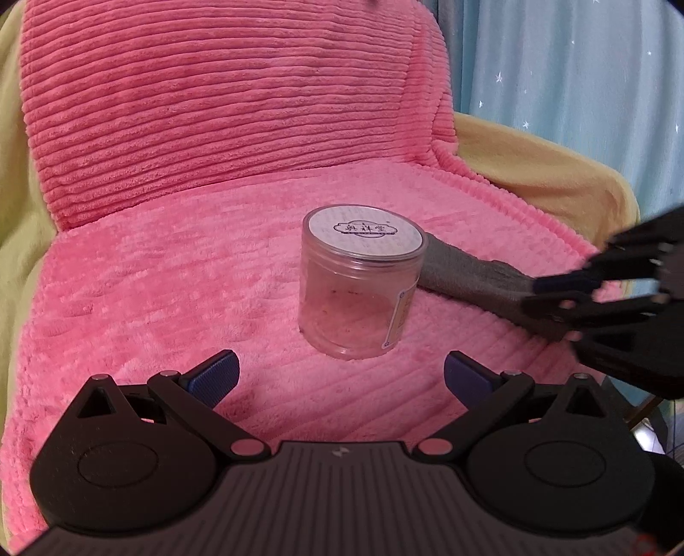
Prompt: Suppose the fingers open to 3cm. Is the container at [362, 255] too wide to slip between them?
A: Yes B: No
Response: A

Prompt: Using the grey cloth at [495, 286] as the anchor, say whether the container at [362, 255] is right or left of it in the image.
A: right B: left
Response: B

